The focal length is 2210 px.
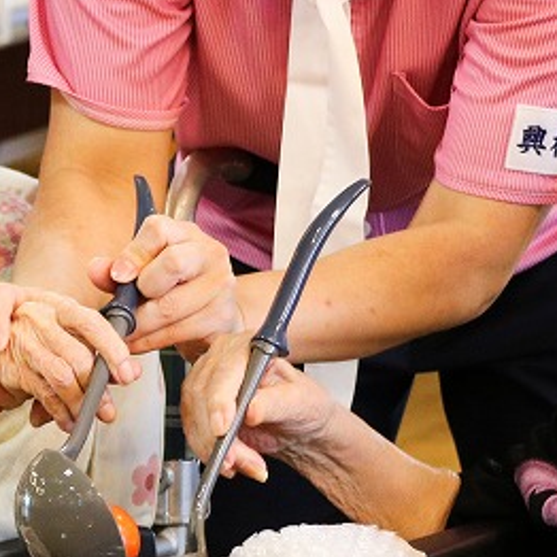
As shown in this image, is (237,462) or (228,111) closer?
(237,462)

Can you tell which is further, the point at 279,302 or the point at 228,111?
the point at 228,111

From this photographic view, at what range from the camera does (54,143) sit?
204cm

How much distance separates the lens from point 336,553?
1.68 m

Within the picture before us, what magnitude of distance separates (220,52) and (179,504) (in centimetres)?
51

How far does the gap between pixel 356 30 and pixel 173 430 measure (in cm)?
46

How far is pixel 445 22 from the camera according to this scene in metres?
1.97

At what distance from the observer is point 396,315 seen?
1.89 meters

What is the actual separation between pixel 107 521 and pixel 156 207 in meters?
0.52

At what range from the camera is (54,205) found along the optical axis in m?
2.00

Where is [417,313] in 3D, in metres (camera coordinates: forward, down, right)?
(1.90, 0.03, 0.12)

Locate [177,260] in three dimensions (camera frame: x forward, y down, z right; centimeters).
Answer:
(173, -1, -8)

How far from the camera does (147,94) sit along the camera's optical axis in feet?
6.60

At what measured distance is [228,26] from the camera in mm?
2022

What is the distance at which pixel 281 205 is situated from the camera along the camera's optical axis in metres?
2.02

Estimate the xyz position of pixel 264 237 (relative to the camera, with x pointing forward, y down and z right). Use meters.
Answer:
(2.19, -0.04, -0.01)

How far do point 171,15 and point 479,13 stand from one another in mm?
280

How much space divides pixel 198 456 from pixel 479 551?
0.84 ft

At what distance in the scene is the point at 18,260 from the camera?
200cm

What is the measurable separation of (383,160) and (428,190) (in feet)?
0.27
